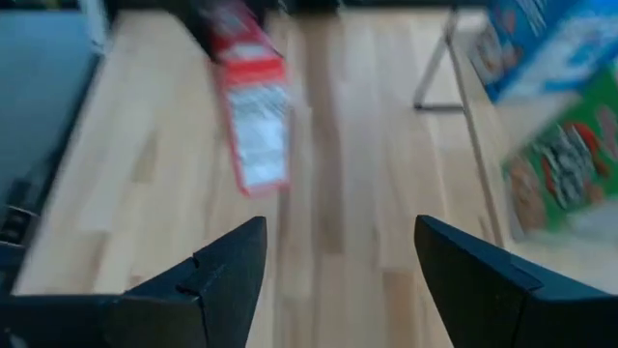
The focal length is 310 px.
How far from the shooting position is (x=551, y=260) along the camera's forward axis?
247 mm

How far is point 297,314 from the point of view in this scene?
14.47 inches

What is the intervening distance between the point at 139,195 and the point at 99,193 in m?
0.057

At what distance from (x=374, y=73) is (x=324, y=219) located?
0.265m

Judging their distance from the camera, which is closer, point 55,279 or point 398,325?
point 398,325

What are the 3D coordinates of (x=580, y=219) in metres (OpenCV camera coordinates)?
(0.166, 0.029, 0.193)

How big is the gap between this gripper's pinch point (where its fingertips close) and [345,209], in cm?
31.6

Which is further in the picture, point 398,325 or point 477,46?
point 398,325

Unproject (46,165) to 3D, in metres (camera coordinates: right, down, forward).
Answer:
(-0.390, -0.012, 0.450)

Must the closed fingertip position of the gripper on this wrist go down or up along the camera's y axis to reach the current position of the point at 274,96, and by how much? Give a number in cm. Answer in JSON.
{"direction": "up", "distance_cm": 7.0}

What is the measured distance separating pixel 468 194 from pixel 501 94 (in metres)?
0.172

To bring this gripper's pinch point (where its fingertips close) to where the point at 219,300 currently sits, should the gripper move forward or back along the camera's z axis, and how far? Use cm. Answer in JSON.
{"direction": "back", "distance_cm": 4.2}

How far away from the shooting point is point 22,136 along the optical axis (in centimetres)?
46.8

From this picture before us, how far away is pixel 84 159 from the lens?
1.503 feet

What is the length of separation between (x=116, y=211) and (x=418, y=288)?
16.12 inches

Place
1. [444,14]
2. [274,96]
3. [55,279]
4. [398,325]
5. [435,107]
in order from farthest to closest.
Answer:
[444,14] > [435,107] > [55,279] > [398,325] > [274,96]

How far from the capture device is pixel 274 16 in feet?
1.912

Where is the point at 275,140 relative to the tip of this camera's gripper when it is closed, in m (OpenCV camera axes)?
(-0.040, -0.044, 0.127)

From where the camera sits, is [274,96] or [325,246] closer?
[274,96]

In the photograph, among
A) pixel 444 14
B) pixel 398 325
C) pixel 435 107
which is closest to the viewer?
pixel 398 325

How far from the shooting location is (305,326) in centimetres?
36.2

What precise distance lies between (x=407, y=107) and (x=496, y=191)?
0.250 m

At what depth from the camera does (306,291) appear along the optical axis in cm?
37.8

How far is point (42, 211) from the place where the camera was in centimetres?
42.1

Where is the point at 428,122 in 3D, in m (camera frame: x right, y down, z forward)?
(0.175, -0.079, 0.481)

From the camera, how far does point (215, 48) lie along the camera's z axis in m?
0.190

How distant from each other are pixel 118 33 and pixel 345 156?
481 mm
